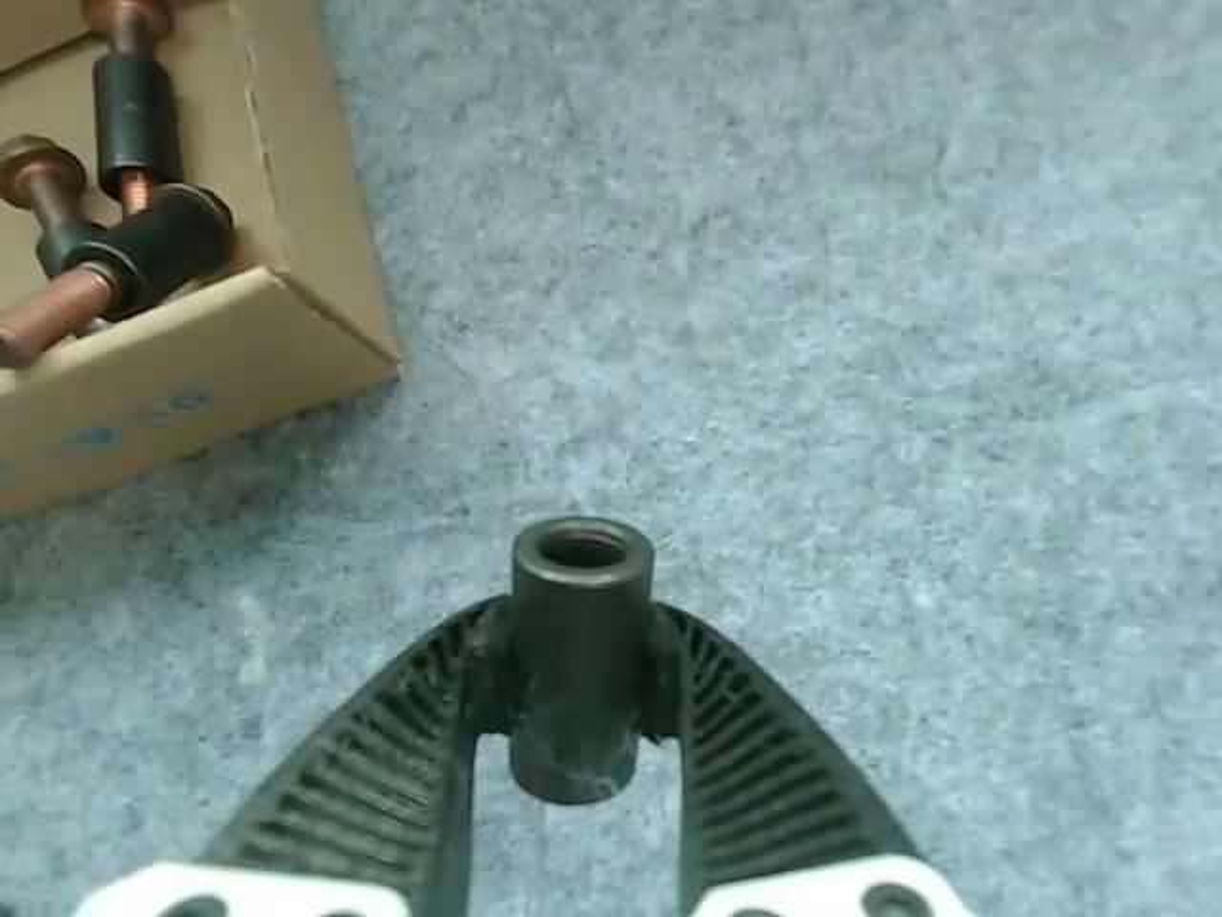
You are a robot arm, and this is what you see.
**Question:** I'd like the real length of the black cylindrical metal sleeve at column 579, row 610, please.
**Answer:** 3.7cm

**Question:** I want to know how far the cardboard box is from the camera.
**Answer:** 16.8cm

**Question:** Exceeds 3cm in width: the black cylindrical metal sleeve at column 579, row 610? Reply YES or NO.
**Answer:** NO

**Question:** Which is further into the scene, the copper bolt at column 52, row 314 or the black cylindrical metal sleeve at column 579, row 610?
**Answer:** the copper bolt

**Question:** What is the Euclidean distance between the black cylindrical metal sleeve at column 579, row 610 and the copper bolt at column 52, row 314?
**Answer:** 12.6cm

